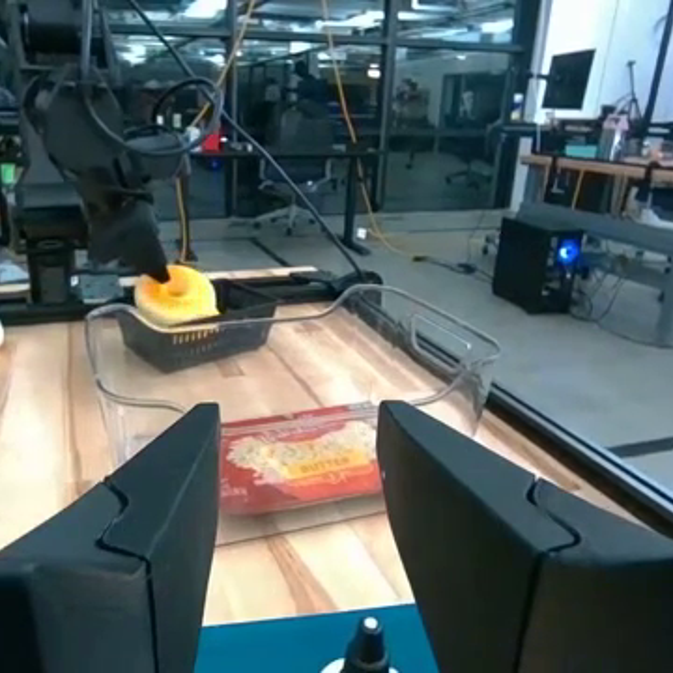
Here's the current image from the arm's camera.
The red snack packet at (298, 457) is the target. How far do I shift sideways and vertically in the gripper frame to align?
0.017 m to the right; 0.167 m down.
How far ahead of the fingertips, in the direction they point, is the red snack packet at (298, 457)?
About 0.260 m.
